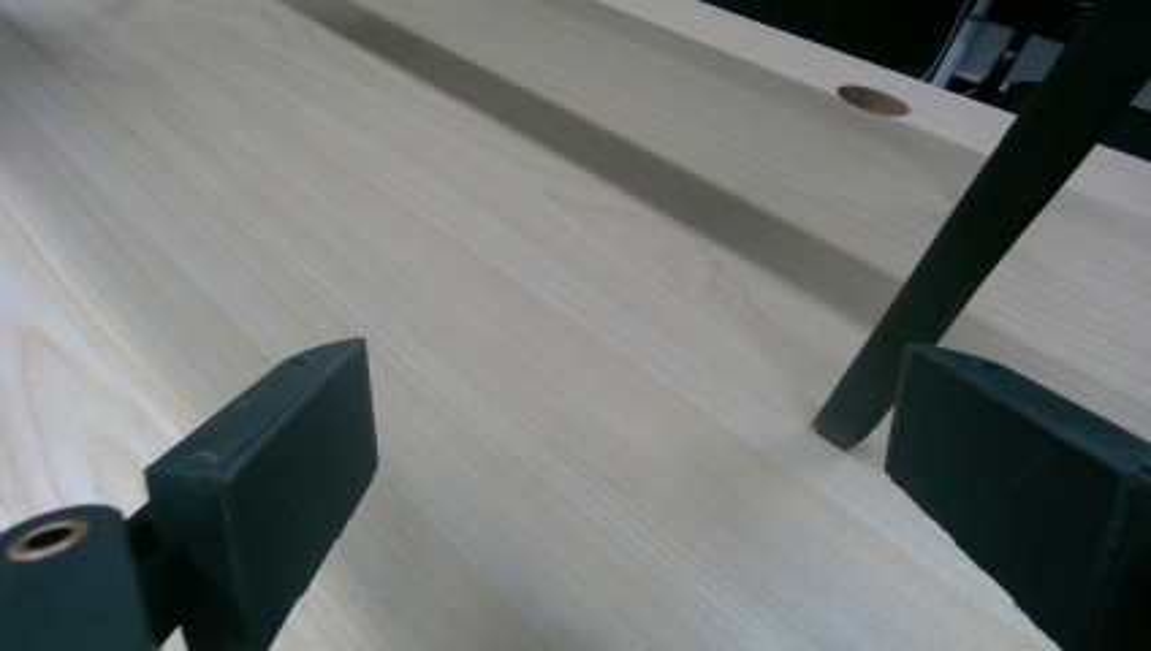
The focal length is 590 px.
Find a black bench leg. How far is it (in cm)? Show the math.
Position in the image: (978, 231)
Edge pixels: (959, 200), (1017, 239)
Size in the image = √((1017 - 959)² + (239 - 200)²) = 70 px
Physical size ≈ 1.3 cm
Distance = focal length · physical size / size in the image = 590 · 1.3 / 70 = 11.0 cm
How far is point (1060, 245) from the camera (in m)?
0.298
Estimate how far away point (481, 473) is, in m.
0.161
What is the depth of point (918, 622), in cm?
14.7
